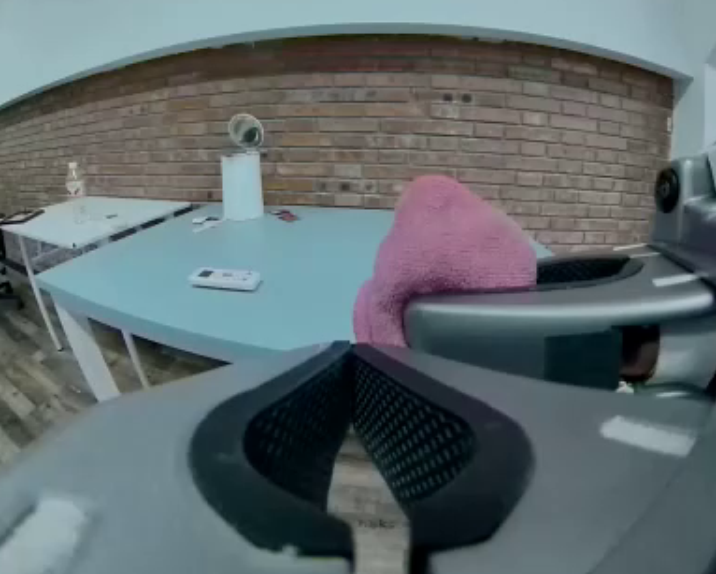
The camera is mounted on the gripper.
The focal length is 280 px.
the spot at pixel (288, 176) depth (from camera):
102 centimetres.
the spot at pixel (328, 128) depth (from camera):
92 centimetres.
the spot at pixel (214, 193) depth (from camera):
109 centimetres.
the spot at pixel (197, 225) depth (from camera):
80 centimetres.
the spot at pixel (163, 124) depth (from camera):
97 centimetres.
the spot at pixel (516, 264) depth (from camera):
10 centimetres.
